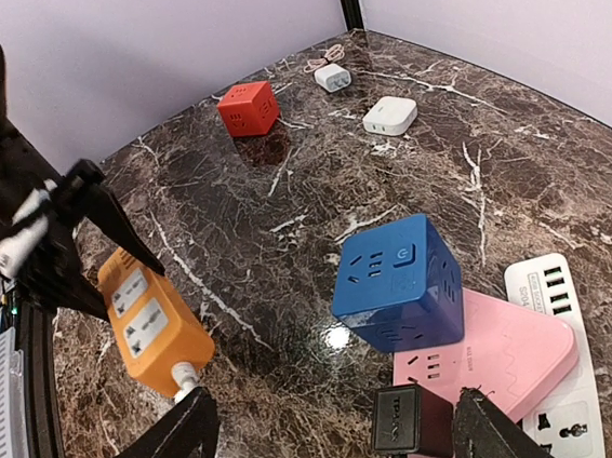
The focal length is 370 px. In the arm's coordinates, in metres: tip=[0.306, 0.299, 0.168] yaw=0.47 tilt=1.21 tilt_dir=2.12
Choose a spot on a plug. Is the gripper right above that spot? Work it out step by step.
Plug: at (411, 421)
Going straight down, the gripper lands at: (372, 448)
Gap right in the picture ≈ 0.019 m
Gap up in the picture ≈ 0.011 m
Picture right, in the arm's axes = (cos(yaw), sin(yaw)) = (cos(0.47), sin(0.47)) = (0.892, 0.453)
Picture up, in the arm's axes = (-sin(yaw), cos(yaw)) = (-0.453, 0.892)
Move = gap right × picture right + gap up × picture up = 0.019 × (0.892, 0.453) + 0.011 × (-0.453, 0.892) = (0.012, 0.018) m
New position = tip + move = (0.306, 0.299) + (0.012, 0.018) = (0.318, 0.317) m
Length of the move = √(0.012² + 0.018²) = 0.022 m
Lined up (within 0.02 m)? 0.022 ≥ 0.02, so no
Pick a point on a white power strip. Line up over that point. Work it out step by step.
White power strip: at (573, 428)
Going straight down, the gripper lands at: (372, 448)
Gap right in the picture ≈ 0.114 m
Gap up in the picture ≈ -0.002 m
Picture right, in the arm's axes = (cos(yaw), sin(yaw)) = (cos(0.47), sin(0.47)) = (0.892, 0.453)
Picture up, in the arm's axes = (-sin(yaw), cos(yaw)) = (-0.453, 0.892)
Move = gap right × picture right + gap up × picture up = 0.114 × (0.892, 0.453) + (-0.002) × (-0.453, 0.892) = (0.103, 0.050) m
New position = tip + move = (0.306, 0.299) + (0.103, 0.050) = (0.409, 0.349) m
Length of the move = √(0.103² + 0.050²) = 0.114 m
Lined up already (within 0.02 m)? 0.114 ≥ 0.02, so no
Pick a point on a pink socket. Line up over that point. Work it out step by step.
Pink socket: at (508, 354)
Going straight down, the gripper lands at: (372, 448)
Gap right in the picture ≈ 0.078 m
Gap up in the picture ≈ 0.047 m
Picture right, in the arm's axes = (cos(yaw), sin(yaw)) = (cos(0.47), sin(0.47)) = (0.892, 0.453)
Picture up, in the arm's axes = (-sin(yaw), cos(yaw)) = (-0.453, 0.892)
Move = gap right × picture right + gap up × picture up = 0.078 × (0.892, 0.453) + 0.047 × (-0.453, 0.892) = (0.048, 0.077) m
New position = tip + move = (0.306, 0.299) + (0.048, 0.077) = (0.354, 0.376) m
Length of the move = √(0.048² + 0.077²) = 0.091 m
Lined up already (within 0.02 m)? 0.091 ≥ 0.02, so no
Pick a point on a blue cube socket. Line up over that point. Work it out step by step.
Blue cube socket: at (399, 280)
Going straight down, the gripper lands at: (372, 448)
Gap right in the picture ≈ 0.020 m
Gap up in the picture ≈ 0.083 m
Picture right, in the arm's axes = (cos(yaw), sin(yaw)) = (cos(0.47), sin(0.47)) = (0.892, 0.453)
Picture up, in the arm's axes = (-sin(yaw), cos(yaw)) = (-0.453, 0.892)
Move = gap right × picture right + gap up × picture up = 0.020 × (0.892, 0.453) + 0.083 × (-0.453, 0.892) = (-0.020, 0.083) m
New position = tip + move = (0.306, 0.299) + (-0.020, 0.083) = (0.286, 0.382) m
Length of the move = √((-0.020)² + 0.083²) = 0.085 m
Lined up already (within 0.02 m)? 0.085 ≥ 0.02, so no
